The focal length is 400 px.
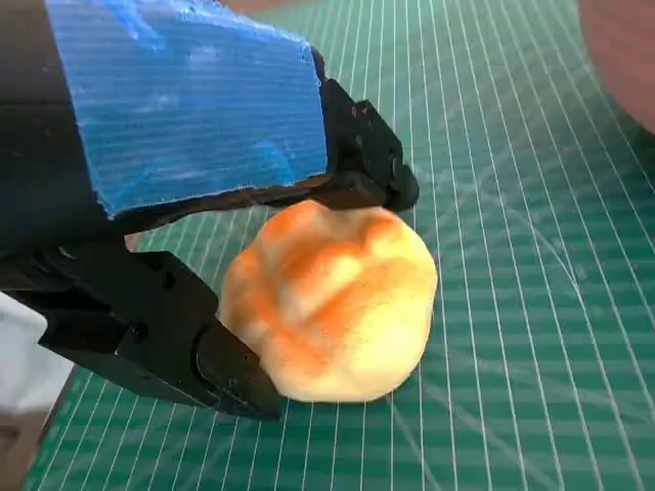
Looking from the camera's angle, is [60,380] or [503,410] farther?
[60,380]

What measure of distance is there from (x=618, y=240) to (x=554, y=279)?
0.030 m

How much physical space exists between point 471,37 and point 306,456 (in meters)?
0.274

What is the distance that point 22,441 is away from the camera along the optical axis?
0.169 metres

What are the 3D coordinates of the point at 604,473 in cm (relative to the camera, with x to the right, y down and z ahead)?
(7.7, 6.2, 11.0)

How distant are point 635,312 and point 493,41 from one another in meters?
0.202

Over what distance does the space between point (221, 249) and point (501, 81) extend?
186 millimetres

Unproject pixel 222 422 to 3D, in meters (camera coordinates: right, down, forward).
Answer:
(-0.039, 0.066, 0.150)

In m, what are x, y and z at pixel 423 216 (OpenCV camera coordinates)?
(0.045, -0.015, 0.184)

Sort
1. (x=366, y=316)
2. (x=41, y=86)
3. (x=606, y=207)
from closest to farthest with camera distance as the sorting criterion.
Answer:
(x=41, y=86) → (x=366, y=316) → (x=606, y=207)

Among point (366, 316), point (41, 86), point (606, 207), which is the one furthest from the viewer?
point (606, 207)

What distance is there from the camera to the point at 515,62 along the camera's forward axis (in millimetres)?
239

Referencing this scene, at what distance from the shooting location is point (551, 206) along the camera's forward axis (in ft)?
0.554

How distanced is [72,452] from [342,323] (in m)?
0.129

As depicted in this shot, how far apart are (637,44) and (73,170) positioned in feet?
0.488

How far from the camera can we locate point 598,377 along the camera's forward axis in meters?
0.125

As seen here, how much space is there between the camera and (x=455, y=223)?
0.177 metres

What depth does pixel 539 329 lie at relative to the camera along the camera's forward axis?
0.139 meters

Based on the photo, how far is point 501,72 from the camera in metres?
0.237

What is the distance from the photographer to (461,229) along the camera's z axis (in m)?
0.174

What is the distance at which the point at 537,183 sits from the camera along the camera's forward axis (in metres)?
0.178

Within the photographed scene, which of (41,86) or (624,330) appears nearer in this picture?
(41,86)

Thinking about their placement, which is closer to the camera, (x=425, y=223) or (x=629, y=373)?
(x=629, y=373)
